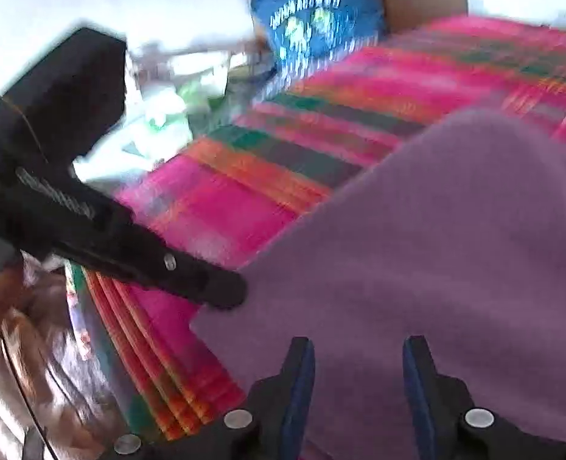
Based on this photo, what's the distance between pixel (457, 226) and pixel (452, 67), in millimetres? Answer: 301 millimetres
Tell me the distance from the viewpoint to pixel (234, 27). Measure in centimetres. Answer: 164.4 centimetres
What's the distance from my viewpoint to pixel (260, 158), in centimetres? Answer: 31.7 centimetres
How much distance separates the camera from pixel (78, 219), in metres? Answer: 0.107 metres
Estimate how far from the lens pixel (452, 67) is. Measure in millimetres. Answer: 375 millimetres
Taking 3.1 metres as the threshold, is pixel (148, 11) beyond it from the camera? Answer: no
